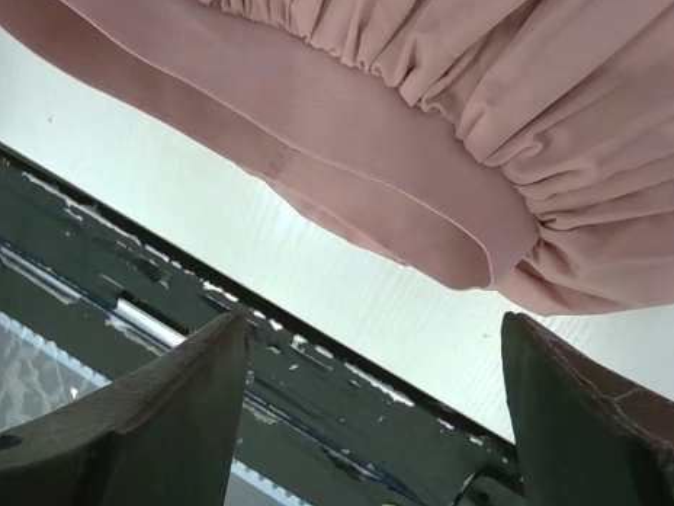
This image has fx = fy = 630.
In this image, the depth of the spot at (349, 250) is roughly 35.4 centimeters.
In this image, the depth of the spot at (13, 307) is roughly 46.6 centimeters.
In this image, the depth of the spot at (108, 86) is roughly 27.1 centimeters.
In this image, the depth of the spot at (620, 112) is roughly 24.0 centimeters.
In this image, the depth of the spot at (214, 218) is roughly 38.1 centimeters.
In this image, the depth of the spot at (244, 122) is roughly 29.1 centimeters.
